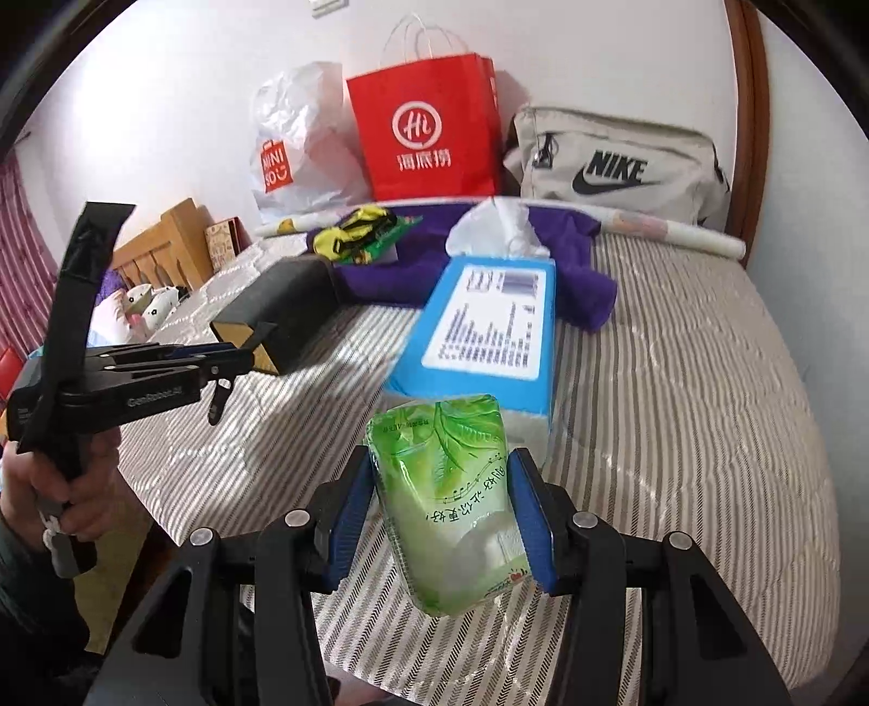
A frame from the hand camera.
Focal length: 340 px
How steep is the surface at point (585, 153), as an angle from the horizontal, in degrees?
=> 61
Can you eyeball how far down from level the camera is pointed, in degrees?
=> 42
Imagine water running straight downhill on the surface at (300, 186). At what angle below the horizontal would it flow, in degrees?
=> 86
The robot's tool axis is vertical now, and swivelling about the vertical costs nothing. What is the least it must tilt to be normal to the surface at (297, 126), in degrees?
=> 66
